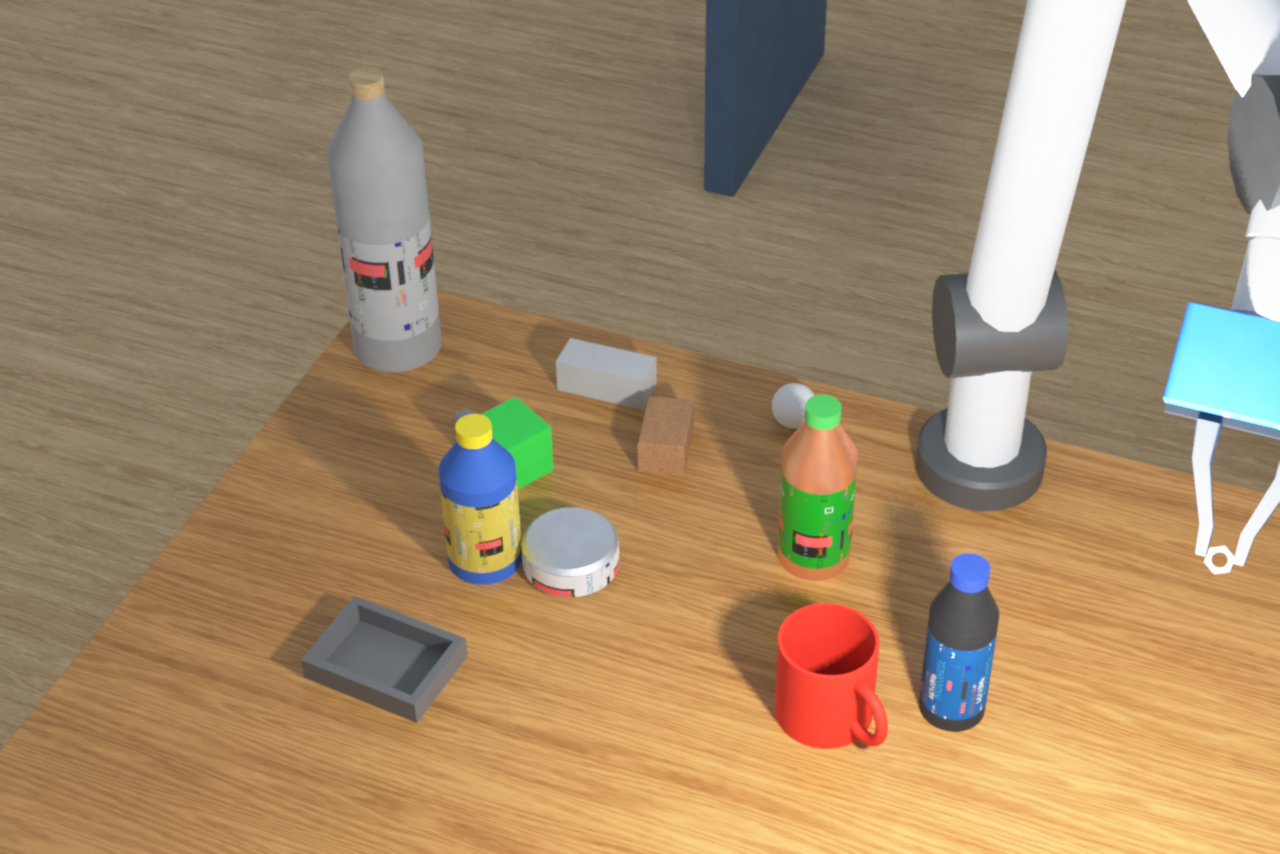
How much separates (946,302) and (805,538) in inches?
9.30

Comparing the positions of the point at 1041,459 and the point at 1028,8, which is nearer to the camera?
the point at 1028,8

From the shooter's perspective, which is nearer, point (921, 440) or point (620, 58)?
point (921, 440)

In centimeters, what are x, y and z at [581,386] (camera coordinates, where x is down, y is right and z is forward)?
(-3.9, -5.6, 197.2)

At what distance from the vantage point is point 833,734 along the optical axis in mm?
1638

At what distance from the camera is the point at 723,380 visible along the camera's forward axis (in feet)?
6.542

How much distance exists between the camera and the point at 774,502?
6.118 ft

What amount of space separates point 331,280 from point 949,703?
5.971ft

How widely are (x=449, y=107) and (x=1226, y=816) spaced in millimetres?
2334

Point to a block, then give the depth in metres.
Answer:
(606, 373), 1.949 metres

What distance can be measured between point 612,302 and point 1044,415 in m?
0.690

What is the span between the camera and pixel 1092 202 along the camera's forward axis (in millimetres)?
3372

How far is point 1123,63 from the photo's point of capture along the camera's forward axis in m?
3.691

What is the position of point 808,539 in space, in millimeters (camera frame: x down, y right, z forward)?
(97, 145, 1758)

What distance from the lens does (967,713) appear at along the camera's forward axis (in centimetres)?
164.8

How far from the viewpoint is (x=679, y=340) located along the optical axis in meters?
3.117

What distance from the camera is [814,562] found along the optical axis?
1.775 m

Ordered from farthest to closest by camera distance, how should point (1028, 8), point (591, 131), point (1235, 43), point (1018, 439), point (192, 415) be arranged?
point (591, 131) > point (192, 415) > point (1018, 439) > point (1028, 8) > point (1235, 43)
